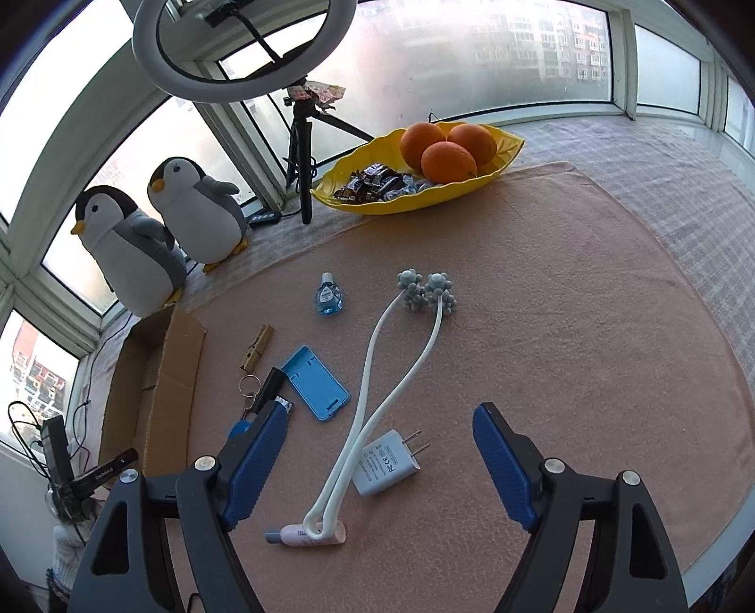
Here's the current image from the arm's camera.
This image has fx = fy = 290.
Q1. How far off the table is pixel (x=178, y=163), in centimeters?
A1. 19.1 cm.

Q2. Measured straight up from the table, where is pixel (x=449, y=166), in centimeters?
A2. 5.0 cm.

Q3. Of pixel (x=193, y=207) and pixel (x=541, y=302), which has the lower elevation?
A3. Pixel (x=541, y=302).

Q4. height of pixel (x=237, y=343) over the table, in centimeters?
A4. 0.0 cm.

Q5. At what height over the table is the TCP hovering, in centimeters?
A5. 10.8 cm.

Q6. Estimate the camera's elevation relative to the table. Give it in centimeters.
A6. 23.2 cm.

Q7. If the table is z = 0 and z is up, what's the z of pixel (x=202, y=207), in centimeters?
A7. 10.7 cm.

